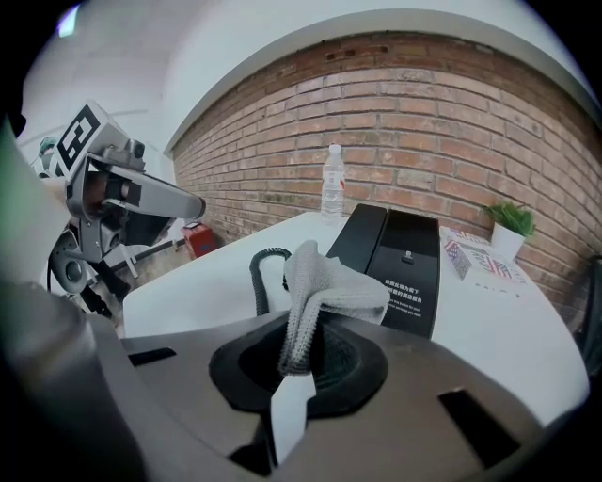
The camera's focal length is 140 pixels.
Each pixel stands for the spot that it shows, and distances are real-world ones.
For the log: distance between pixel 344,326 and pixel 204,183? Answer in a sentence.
As the crow flies, pixel 344,326 to pixel 204,183 is 1.410 m.
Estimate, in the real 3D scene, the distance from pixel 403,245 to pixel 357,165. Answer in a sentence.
The actual distance between pixel 403,245 and pixel 357,165 is close to 0.389 m.
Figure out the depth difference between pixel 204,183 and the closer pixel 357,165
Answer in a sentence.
The additional distance from the camera to pixel 204,183, beyond pixel 357,165, is 0.615 m.
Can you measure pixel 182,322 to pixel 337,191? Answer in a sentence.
The Euclidean distance from pixel 182,322 to pixel 337,191 measures 0.410 m.
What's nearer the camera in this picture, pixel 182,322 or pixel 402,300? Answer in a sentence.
Weighing pixel 182,322 against pixel 402,300 for camera distance, the nearer is pixel 402,300.
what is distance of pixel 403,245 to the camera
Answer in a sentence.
Pixel 403,245 is at a depth of 0.139 m.
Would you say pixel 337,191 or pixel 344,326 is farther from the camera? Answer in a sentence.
Of the pair pixel 337,191 and pixel 344,326, the one farther out is pixel 337,191.
